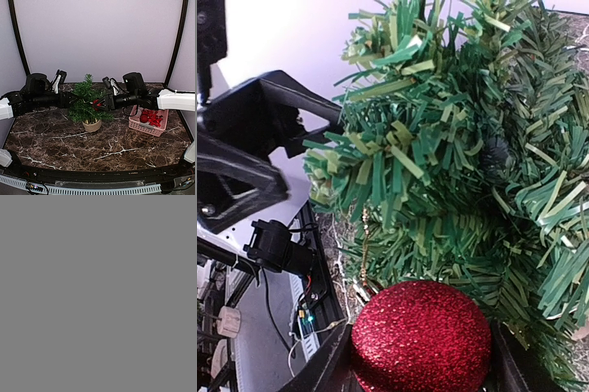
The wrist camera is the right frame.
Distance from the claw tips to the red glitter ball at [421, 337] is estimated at 2.7 centimetres.
